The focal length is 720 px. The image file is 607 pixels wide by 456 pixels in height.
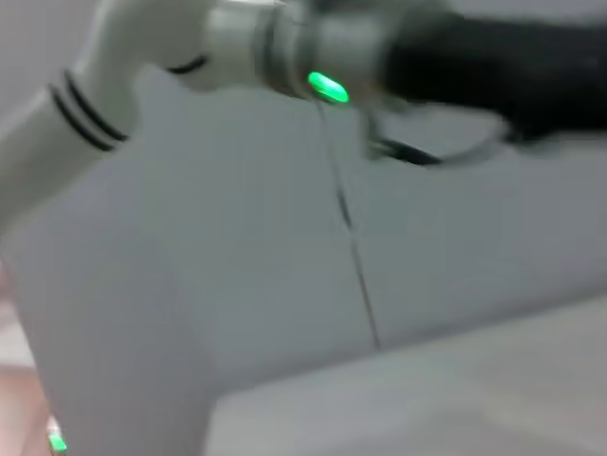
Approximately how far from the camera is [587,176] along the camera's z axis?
816 mm

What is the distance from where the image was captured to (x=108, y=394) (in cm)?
87.5

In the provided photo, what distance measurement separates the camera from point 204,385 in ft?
2.873

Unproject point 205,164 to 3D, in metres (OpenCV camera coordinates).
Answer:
(-0.111, -0.072, 0.814)

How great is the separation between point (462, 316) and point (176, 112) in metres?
0.406

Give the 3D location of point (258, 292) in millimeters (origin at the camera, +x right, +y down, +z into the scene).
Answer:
(-53, 76, 852)

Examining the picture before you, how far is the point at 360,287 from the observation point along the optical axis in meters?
0.851

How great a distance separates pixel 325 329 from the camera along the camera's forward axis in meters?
0.862

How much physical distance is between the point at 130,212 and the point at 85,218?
0.052 meters

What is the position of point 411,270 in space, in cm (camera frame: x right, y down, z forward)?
(12.7, 5.0, 84.8)

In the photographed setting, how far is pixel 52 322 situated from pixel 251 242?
253 millimetres

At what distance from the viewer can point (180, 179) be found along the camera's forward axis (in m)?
0.818

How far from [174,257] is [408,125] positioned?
0.309m

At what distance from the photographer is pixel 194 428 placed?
2.918 ft

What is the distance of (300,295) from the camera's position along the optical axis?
853mm

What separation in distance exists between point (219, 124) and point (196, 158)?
0.154 ft

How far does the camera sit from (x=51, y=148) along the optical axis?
49.7 centimetres

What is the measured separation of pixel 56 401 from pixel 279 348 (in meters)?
0.275
